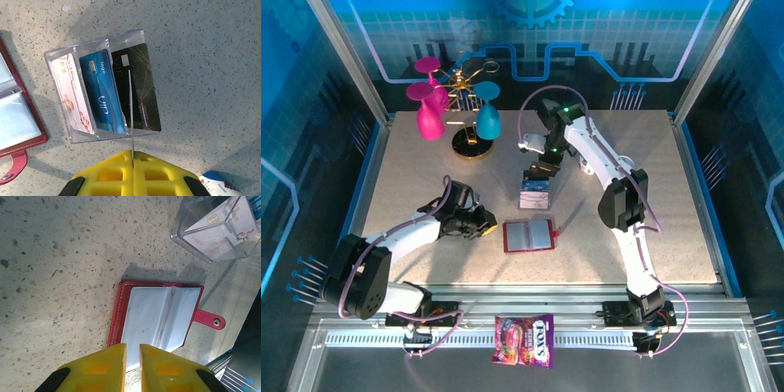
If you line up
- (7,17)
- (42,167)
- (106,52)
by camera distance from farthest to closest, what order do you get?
(42,167), (7,17), (106,52)

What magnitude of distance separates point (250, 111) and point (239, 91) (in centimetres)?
3.7

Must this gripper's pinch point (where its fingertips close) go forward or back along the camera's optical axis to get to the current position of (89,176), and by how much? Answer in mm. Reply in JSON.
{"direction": "back", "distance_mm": 30}

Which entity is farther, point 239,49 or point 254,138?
point 254,138

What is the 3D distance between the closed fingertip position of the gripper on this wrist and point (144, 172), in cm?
2.7

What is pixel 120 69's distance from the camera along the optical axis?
16.5 centimetres

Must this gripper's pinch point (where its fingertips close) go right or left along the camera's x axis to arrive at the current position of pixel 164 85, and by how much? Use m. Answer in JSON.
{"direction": "right", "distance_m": 0.043}

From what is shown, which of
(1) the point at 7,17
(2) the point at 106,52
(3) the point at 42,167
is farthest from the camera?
(3) the point at 42,167

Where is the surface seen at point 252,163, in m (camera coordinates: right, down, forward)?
(0.190, 0.100, 0.247)

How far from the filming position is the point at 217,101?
0.22 metres

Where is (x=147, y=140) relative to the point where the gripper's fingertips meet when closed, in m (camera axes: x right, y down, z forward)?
(0.022, 0.026, 0.139)

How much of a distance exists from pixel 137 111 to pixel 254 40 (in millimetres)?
183

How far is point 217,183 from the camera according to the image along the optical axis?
216 mm

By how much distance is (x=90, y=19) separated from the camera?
0.638 feet

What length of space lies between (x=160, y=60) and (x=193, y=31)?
0.182 feet

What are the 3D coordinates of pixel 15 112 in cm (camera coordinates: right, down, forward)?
(-15.1, 1.7, 20.6)

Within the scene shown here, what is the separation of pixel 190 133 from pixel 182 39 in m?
0.13

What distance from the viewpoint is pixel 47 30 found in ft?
0.64

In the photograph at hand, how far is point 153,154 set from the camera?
0.778 ft

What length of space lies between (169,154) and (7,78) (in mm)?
243

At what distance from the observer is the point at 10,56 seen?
0.657 feet

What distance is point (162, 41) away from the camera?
203 millimetres

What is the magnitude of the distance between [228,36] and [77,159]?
0.27 metres

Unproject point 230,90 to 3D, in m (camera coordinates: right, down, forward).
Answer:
(0.139, -0.013, 0.220)

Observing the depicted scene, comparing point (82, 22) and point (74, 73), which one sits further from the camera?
point (82, 22)

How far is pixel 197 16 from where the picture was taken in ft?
0.65

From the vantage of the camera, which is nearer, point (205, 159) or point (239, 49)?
point (239, 49)
